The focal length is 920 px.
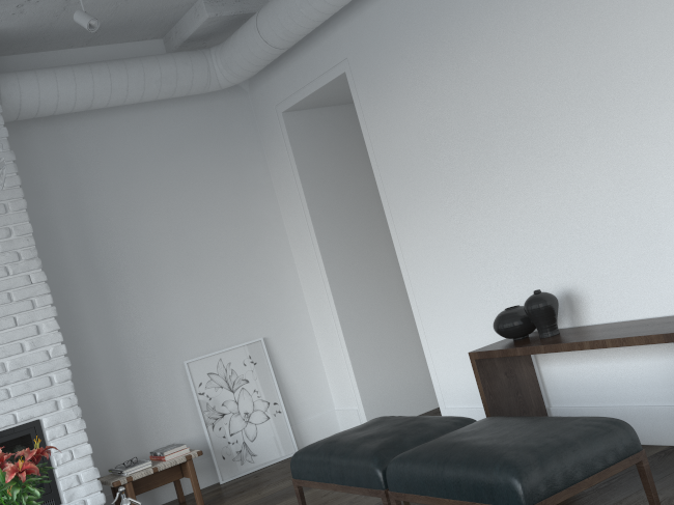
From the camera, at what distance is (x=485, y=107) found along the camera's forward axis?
4907mm

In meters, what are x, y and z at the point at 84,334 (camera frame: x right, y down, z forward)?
(-1.70, 0.55, 6.20)

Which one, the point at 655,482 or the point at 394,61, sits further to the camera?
the point at 394,61

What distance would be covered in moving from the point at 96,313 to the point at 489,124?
301cm

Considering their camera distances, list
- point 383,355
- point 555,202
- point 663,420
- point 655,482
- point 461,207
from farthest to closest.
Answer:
point 383,355 > point 461,207 > point 555,202 > point 663,420 > point 655,482

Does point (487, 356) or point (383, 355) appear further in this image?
point (383, 355)

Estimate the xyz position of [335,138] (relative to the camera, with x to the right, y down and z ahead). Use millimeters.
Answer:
(-12, -866, 6958)

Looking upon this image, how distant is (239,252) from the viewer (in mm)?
6856

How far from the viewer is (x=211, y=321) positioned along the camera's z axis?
6.67 metres

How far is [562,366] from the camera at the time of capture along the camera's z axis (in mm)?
4868

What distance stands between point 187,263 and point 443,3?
2.74m

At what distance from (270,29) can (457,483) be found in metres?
3.45

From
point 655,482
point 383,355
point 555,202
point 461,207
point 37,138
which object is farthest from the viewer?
point 383,355

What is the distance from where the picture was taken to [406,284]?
5901 millimetres

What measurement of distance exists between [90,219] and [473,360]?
2.97 metres

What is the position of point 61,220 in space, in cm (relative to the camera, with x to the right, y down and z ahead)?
(-187, -22, 624)

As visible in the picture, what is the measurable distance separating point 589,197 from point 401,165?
1485 mm

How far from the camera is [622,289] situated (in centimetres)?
440

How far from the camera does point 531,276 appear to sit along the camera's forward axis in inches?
193

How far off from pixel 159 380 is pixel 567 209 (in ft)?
10.5

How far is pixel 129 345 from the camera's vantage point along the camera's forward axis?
6.34m

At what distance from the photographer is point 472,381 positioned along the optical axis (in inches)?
218

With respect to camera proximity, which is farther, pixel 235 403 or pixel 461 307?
pixel 235 403
